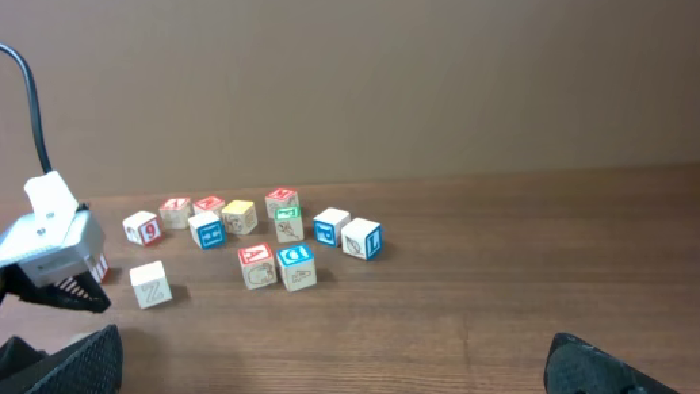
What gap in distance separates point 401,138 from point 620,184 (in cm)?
28.4

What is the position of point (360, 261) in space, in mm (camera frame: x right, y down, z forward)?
(11, 67, 456)

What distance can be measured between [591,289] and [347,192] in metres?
0.32

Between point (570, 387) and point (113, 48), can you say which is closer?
point (570, 387)

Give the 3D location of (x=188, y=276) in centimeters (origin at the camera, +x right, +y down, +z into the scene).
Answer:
(-17.0, 8.4, 45.7)

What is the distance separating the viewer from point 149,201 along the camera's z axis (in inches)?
25.27

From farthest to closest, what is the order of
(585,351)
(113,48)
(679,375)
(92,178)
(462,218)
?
(92,178), (113,48), (462,218), (679,375), (585,351)

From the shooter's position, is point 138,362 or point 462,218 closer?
point 138,362

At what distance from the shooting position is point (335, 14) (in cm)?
54.1

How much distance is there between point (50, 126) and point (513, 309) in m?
0.66

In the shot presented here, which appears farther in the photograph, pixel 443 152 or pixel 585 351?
pixel 443 152

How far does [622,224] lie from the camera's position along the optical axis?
0.48 metres

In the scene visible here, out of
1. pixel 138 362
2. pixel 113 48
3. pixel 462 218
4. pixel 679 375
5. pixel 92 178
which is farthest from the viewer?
pixel 92 178

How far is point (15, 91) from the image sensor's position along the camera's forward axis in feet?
1.98

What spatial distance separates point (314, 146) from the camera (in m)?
0.62

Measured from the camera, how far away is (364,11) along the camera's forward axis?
53.8 centimetres

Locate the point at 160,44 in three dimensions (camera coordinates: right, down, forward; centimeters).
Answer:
(-25.0, -20.2, 56.6)

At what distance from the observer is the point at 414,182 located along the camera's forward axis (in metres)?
0.62

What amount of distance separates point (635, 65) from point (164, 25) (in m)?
0.60

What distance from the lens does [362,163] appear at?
63.3 cm

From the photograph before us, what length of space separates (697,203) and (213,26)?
0.61 metres

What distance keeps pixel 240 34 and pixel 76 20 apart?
0.22m

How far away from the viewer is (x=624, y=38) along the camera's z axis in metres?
0.54
